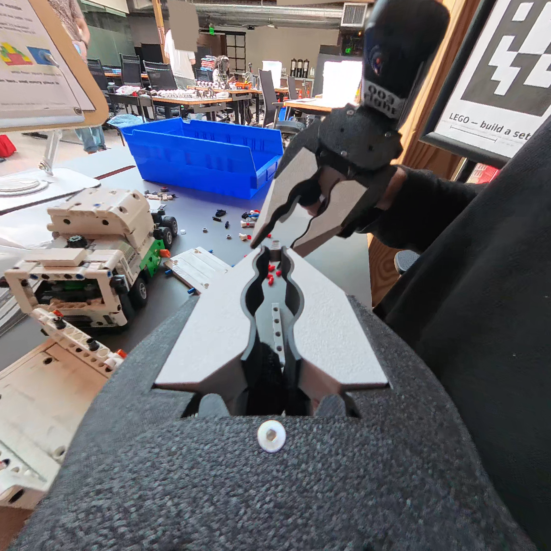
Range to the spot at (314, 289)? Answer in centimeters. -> 10.0 centimeters from the camera.
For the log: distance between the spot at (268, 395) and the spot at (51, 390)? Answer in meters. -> Approximately 0.162 meters.
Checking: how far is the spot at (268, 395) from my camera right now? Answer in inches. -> That's 7.8 inches.
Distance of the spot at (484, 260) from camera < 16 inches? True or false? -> True.
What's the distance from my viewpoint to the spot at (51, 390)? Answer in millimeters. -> I'd say 170 millimeters.
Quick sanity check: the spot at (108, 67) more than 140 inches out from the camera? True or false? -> True.
